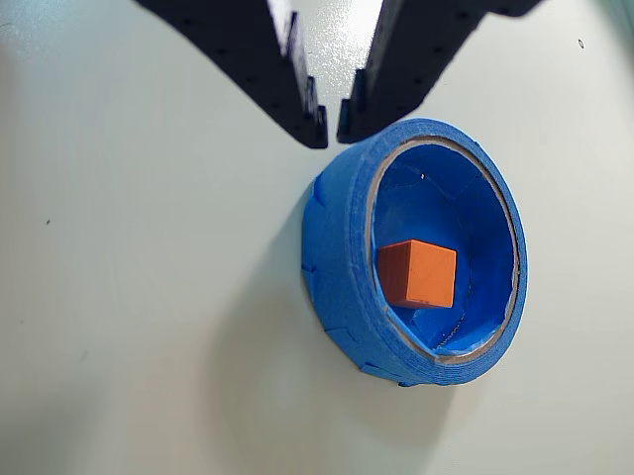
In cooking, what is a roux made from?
Flour and fat

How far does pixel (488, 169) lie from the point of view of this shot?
Looks like 25.1 cm.

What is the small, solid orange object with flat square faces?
Cube

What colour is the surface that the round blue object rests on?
White

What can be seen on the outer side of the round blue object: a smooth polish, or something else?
Creases and raised edges

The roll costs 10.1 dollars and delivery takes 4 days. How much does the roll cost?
The roll costs 10.1 dollars.

